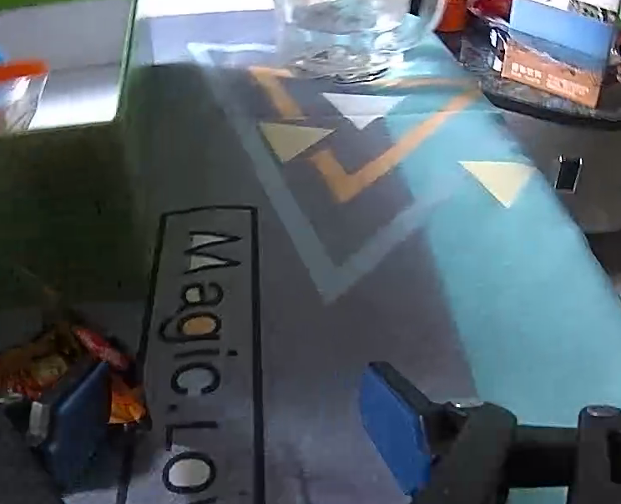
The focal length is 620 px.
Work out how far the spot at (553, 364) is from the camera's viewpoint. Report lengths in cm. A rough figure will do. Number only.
19
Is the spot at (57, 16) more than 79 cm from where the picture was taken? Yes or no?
No
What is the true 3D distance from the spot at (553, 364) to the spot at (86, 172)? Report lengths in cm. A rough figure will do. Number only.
16
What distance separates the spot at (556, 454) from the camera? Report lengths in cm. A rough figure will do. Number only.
9
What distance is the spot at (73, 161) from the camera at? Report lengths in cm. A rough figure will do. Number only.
17
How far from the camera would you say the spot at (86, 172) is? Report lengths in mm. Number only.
175
